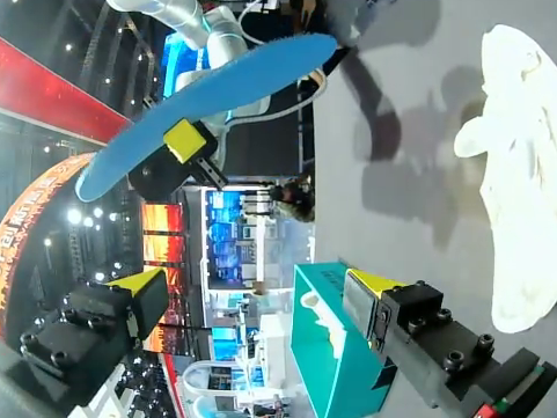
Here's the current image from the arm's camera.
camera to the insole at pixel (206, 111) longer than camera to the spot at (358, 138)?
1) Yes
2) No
2
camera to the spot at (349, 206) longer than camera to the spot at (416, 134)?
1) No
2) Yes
2
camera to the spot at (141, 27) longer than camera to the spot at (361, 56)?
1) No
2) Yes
2
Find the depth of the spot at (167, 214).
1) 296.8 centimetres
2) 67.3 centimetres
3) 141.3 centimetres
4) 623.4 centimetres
4
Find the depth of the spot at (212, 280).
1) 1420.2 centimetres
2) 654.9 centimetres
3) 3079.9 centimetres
2
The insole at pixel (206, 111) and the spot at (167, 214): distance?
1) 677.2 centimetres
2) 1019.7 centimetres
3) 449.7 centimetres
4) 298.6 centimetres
1
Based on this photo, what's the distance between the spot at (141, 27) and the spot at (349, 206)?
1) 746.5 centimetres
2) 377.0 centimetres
1
